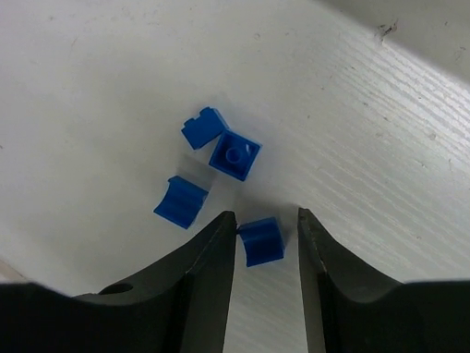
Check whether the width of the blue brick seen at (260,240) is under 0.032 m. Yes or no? yes
